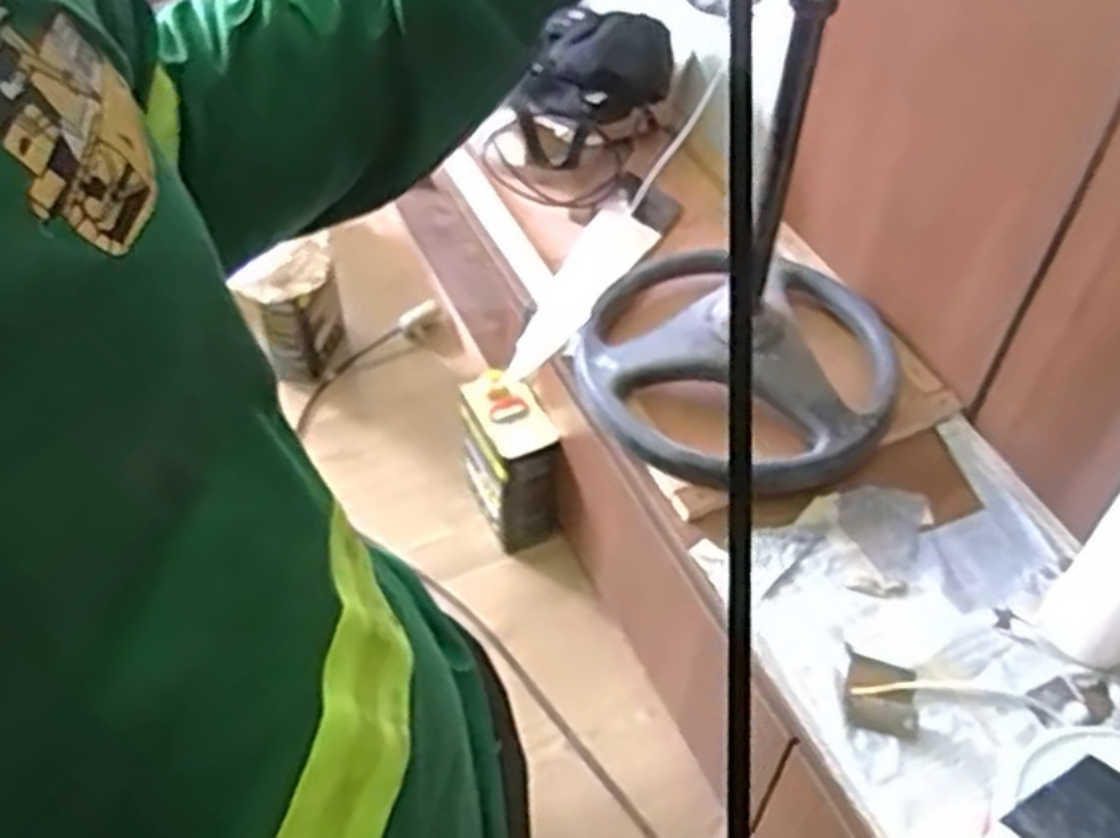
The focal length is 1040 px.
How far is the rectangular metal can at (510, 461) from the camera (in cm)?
158.3
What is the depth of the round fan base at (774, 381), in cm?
130.5
